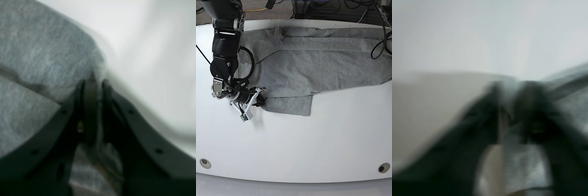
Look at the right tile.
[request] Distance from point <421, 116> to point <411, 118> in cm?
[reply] about 1.0 centimetres
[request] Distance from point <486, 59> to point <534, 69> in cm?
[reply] about 4.3 centimetres
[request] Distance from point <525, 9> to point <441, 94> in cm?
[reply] about 10.5 centimetres
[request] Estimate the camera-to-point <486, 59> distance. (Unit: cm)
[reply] about 13.3 centimetres
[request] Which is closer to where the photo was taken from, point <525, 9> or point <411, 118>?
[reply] point <525, 9>
